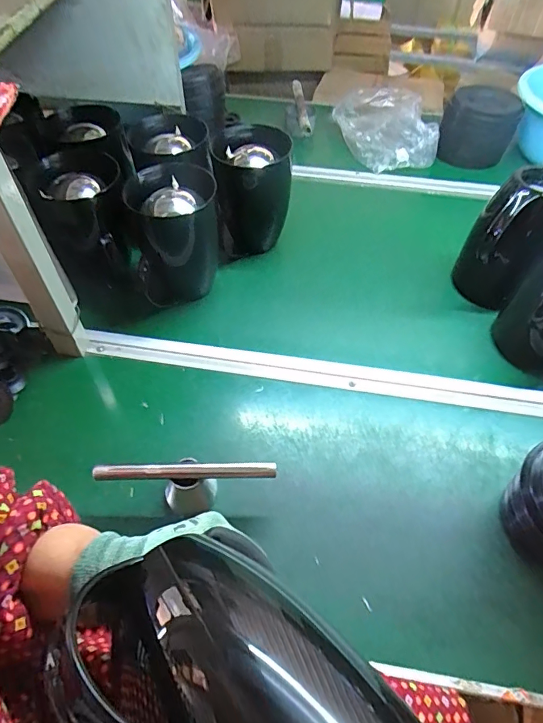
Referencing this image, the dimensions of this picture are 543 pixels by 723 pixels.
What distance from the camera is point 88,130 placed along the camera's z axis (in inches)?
29.18

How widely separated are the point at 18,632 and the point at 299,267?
0.627 metres

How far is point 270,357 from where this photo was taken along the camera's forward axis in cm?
67.3

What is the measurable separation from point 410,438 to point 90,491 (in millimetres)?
416

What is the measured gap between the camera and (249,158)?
2.374ft

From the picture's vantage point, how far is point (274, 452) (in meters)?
0.585

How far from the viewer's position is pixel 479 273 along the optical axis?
0.734 m

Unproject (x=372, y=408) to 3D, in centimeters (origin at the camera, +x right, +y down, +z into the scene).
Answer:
(14.1, 6.6, 63.2)

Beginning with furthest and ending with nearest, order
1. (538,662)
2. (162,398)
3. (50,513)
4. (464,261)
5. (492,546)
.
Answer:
(464,261)
(162,398)
(492,546)
(538,662)
(50,513)

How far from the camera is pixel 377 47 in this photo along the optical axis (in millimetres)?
1641

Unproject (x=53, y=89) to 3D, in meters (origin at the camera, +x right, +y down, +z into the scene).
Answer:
(-0.432, -0.539, 0.896)

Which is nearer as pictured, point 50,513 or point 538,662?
point 50,513

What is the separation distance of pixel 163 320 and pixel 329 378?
0.933ft

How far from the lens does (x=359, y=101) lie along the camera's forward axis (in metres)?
1.141

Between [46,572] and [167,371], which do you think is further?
[167,371]

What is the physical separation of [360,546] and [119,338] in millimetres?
452

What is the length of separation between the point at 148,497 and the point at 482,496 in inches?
16.17

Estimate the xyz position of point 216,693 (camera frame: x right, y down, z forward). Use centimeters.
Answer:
(-3.6, 21.8, 29.6)

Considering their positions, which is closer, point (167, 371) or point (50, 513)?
point (50, 513)

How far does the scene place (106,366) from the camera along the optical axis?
663 millimetres

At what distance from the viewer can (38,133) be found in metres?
0.702

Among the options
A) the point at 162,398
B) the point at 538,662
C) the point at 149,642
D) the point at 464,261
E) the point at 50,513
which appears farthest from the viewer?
the point at 464,261

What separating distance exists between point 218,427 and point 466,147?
2.851 ft
